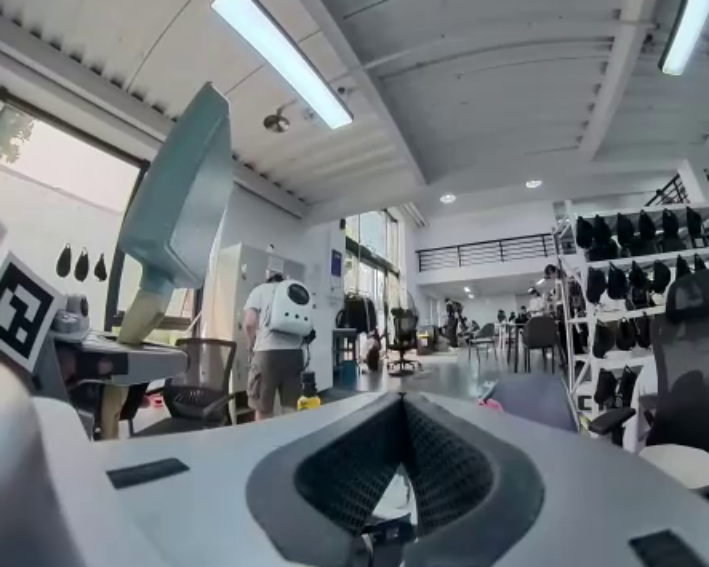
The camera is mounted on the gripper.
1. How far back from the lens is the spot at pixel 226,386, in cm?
about 142.6 cm
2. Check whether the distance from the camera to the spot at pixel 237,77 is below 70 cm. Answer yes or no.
no
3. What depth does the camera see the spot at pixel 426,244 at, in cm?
about 479.4 cm
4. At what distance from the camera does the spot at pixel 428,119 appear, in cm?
about 194.6 cm
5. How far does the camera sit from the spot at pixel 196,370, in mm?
about 1502 mm
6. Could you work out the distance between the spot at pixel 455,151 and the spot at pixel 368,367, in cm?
about 380.4 cm
